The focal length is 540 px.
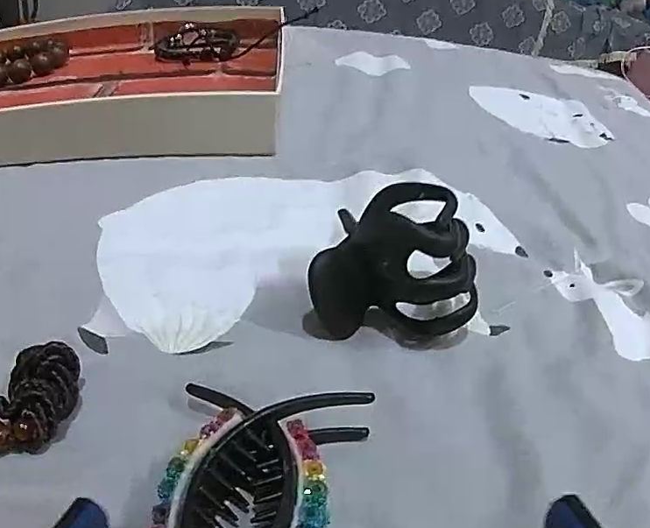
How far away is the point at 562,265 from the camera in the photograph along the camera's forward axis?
0.22 metres

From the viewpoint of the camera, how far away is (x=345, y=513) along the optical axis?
125 millimetres

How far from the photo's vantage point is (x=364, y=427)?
14.6 cm

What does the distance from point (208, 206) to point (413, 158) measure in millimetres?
112

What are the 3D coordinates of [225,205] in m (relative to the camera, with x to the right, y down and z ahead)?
(-0.044, -0.027, 0.237)

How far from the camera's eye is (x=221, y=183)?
0.25 meters

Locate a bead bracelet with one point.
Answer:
(17, 61)

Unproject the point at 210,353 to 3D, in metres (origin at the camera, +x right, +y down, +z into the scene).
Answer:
(-0.036, 0.028, 0.166)

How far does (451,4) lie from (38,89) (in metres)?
1.44

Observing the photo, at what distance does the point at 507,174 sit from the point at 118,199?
0.20 meters

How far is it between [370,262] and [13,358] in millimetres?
123

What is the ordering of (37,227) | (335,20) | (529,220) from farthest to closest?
1. (335,20)
2. (529,220)
3. (37,227)

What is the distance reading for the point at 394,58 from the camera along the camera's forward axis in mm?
431

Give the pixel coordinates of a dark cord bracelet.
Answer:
[195,42]

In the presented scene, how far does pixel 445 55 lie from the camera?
461mm

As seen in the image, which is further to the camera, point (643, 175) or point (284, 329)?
point (643, 175)

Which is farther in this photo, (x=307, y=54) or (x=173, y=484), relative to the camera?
(x=307, y=54)

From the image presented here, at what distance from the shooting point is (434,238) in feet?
0.51

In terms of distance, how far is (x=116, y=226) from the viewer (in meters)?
0.22
